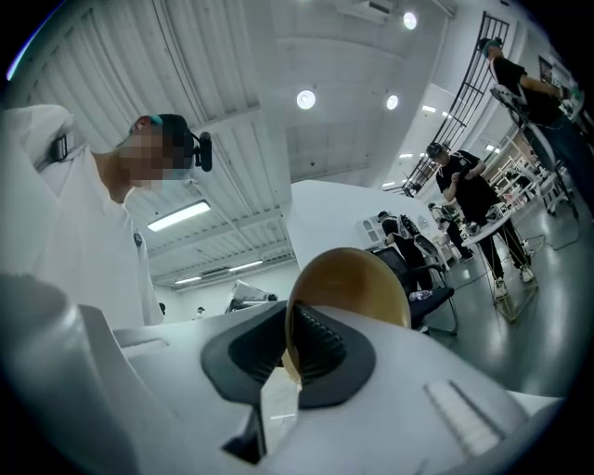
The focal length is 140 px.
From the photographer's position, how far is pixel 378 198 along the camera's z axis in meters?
3.475

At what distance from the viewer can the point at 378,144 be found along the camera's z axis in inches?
222.69

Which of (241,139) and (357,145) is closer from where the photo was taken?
(241,139)

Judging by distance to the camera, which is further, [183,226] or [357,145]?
[357,145]

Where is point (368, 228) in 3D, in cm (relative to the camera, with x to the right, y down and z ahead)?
(170.7, -10.5, 288.3)

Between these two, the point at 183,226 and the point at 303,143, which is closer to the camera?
the point at 183,226

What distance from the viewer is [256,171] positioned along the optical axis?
80.67 inches

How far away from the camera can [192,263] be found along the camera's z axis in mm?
4120

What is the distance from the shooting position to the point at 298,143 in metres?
4.856

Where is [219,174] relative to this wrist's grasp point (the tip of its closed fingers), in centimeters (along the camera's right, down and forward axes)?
(-107.2, -92.8, 176.6)

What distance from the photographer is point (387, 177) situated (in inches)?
284.12

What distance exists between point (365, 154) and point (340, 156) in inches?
58.46

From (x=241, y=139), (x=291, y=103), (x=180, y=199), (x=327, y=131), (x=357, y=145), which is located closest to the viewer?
(x=241, y=139)

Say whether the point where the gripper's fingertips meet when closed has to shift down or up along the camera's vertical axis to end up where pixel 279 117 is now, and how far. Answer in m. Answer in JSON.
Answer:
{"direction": "up", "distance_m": 1.268}

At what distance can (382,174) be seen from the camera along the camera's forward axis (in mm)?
7195

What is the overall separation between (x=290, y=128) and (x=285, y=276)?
18.033ft

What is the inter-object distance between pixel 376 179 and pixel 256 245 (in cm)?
807.0

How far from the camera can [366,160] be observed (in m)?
6.522

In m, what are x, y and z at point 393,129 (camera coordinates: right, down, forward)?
(4.744, -4.843, 4.771)

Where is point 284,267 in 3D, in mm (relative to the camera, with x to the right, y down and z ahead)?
(-303, 1382, 5551)

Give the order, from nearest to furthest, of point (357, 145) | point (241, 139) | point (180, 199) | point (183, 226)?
point (241, 139) → point (180, 199) → point (183, 226) → point (357, 145)

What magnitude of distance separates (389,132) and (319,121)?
3.687 meters

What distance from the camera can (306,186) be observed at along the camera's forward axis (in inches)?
144.80

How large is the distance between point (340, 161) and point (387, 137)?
2704 millimetres

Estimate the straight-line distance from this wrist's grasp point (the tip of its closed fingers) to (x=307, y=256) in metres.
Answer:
2.017

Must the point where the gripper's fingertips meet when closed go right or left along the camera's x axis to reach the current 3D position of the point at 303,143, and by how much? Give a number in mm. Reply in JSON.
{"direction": "right", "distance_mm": 439}

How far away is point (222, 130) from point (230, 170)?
2.259 feet
